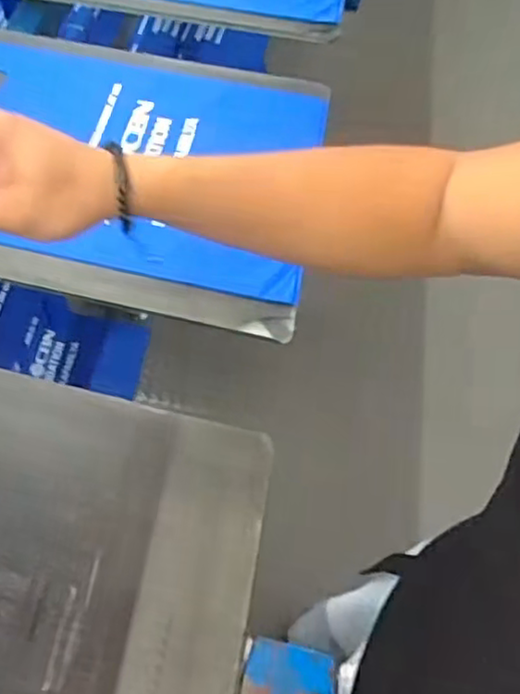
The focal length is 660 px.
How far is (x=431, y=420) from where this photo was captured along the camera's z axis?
1.030m

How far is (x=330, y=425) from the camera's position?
1.022 metres

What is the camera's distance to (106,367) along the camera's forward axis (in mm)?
1605

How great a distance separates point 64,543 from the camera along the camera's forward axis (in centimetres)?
58.1

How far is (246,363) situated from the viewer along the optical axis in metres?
0.978

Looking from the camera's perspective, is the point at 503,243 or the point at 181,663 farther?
the point at 181,663

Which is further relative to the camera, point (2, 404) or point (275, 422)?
point (275, 422)

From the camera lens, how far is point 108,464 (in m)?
0.611

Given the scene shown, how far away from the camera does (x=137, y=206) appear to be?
1.232 feet

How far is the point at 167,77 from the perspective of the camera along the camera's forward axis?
86.8 cm

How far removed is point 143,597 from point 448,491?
23.86 inches

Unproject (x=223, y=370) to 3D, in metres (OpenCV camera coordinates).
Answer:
(-0.056, 0.032, 0.981)

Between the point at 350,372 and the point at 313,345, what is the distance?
0.068 meters

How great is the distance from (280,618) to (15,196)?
0.870m

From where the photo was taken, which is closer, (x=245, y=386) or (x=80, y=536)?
(x=80, y=536)

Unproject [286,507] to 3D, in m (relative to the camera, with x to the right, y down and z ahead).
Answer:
(0.033, 0.234, 1.035)

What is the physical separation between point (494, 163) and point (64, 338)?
51.65 inches

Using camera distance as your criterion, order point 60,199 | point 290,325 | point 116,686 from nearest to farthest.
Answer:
point 60,199 → point 116,686 → point 290,325

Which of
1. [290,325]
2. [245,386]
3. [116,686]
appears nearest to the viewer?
[116,686]

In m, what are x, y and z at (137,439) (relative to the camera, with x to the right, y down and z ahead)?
(-0.115, 0.085, 0.617)

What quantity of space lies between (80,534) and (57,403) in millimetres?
123

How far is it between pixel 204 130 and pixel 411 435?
0.537m

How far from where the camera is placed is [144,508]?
1.955 feet
